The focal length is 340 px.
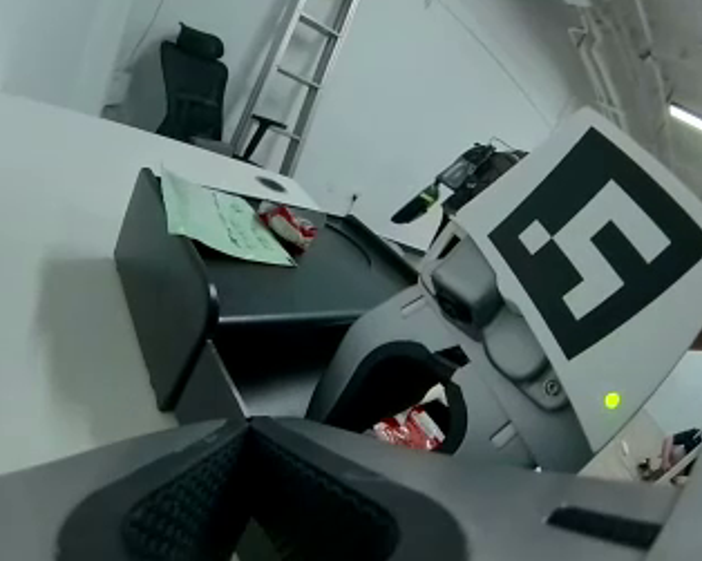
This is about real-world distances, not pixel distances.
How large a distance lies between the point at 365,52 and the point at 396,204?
153.0 centimetres

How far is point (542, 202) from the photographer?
114 mm

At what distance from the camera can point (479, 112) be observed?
3222mm

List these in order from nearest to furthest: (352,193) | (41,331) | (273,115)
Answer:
(41,331)
(273,115)
(352,193)

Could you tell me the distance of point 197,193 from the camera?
0.667ft

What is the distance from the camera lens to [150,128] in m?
1.79

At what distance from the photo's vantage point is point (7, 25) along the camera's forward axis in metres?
0.24

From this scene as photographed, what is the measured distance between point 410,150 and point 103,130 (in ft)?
9.87

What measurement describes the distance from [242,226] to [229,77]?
222.8cm

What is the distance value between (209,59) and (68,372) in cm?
220.5

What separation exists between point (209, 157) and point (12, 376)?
0.53 metres

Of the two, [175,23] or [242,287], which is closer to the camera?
[242,287]

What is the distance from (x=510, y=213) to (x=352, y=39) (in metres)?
2.67

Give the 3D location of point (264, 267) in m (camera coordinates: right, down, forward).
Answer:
(-0.052, -0.008, 0.202)

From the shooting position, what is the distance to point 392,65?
2.46 meters

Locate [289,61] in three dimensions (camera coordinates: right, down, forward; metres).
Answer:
(-0.349, -1.509, 2.031)

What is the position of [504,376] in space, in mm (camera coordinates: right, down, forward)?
(62, 38, 135)

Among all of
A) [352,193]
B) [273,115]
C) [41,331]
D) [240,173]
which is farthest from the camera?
[352,193]

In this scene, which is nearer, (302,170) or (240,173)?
(240,173)

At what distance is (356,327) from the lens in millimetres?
186

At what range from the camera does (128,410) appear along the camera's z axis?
14.7cm

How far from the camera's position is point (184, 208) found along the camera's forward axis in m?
0.17
